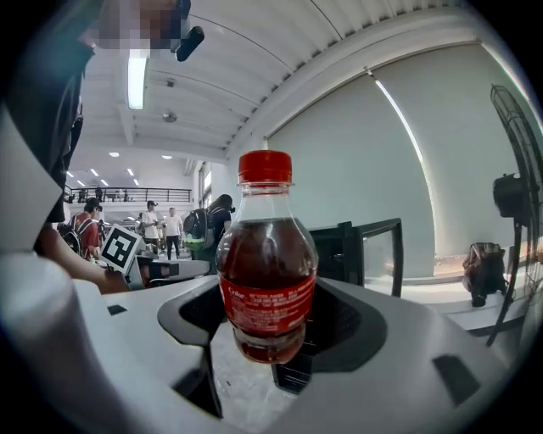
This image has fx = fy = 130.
Operator: Is the point at (x=188, y=133) in front of the point at (x=152, y=197), as seen from the camera? Write 1 for yes and 0 for no.
Robot: 1
Operator: what is distance of the point at (x=226, y=182) to the camera
(Unit: feet)
Robot: 9.0 ft
Operator: What's the range from the camera to the point at (x=258, y=281)? (Unit: feet)
Robot: 0.2 ft
Operator: I wonder if the point at (x=236, y=124) is further away from the camera than the point at (x=365, y=253). Write 1 for yes and 0 for no.
Robot: 1
